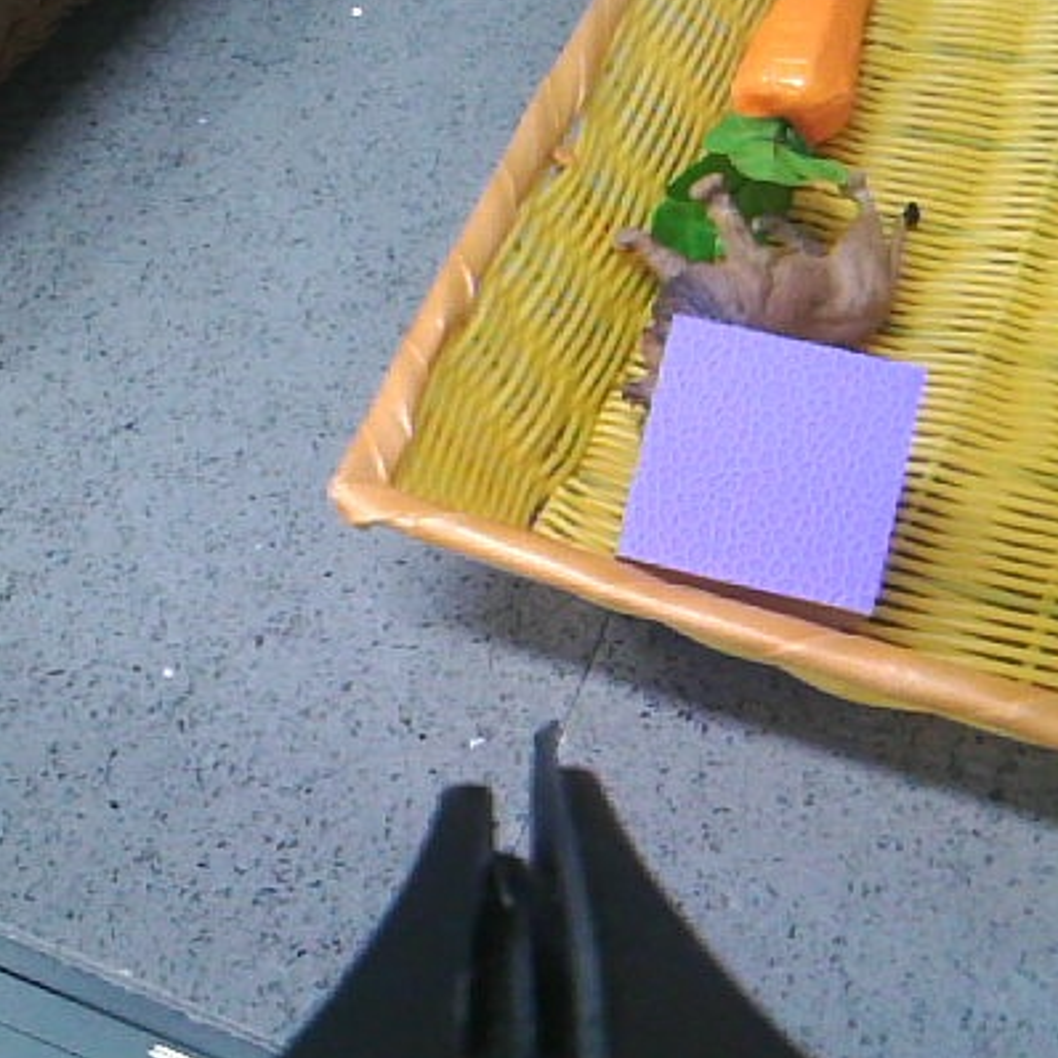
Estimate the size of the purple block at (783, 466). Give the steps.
True span ≈ 5.8 cm
Edges: (647, 436), (899, 492)
Span in the image = sqrt((899 - 647)^2 + (492 - 436)^2) = 258 px
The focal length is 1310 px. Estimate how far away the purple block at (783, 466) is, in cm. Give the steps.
Distance = focal length * true span / span in the image = 1310 * 5.8 / 258 = 29.4 cm
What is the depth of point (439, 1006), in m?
0.078
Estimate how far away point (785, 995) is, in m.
0.305
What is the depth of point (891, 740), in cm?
34.0
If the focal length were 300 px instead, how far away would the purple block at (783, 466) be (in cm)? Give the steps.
Distance = focal length * true span / span in the image = 300 * 5.8 / 258 = 6.7 cm
